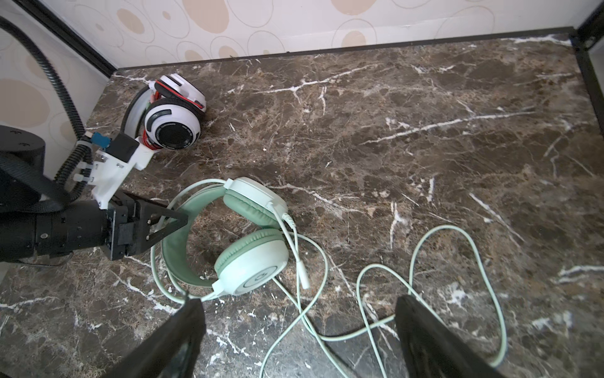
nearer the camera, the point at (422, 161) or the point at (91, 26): point at (422, 161)
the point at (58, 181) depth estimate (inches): 9
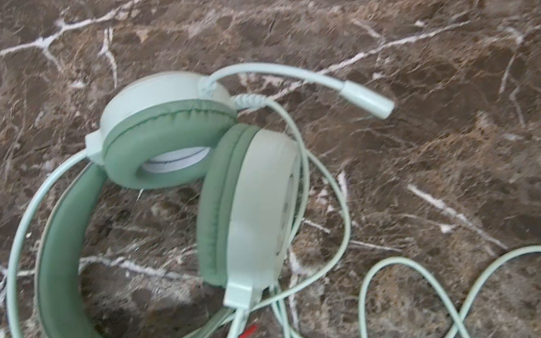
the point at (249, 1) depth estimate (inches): 14
